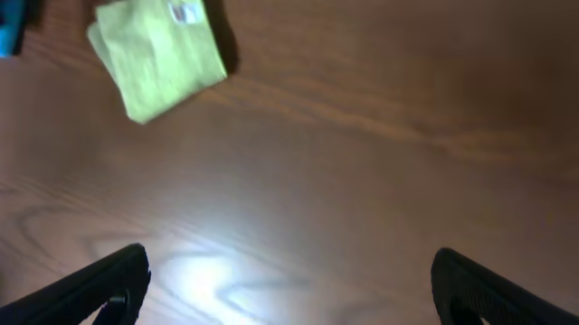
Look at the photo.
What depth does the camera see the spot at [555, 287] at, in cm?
29.6 centimetres
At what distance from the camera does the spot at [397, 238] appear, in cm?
32.3 centimetres
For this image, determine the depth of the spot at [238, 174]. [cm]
35.8 centimetres
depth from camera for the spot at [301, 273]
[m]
0.335 metres
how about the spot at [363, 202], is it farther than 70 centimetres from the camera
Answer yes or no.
no
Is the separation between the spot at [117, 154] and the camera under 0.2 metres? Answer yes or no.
no
